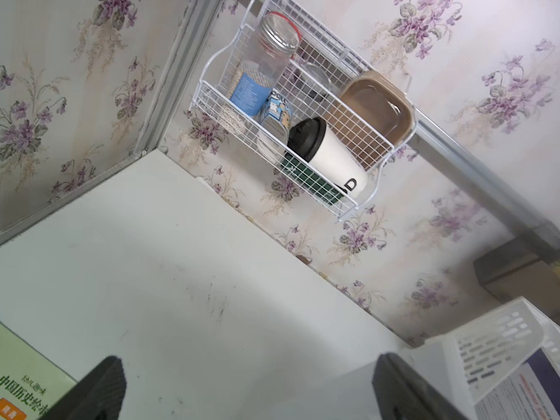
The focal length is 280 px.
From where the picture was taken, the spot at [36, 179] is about 39 cm away.
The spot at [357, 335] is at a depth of 66 cm.
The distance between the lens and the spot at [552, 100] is 54 cm.
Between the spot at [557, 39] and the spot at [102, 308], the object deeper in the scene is the spot at [557, 39].
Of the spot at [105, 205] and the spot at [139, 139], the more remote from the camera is the spot at [139, 139].
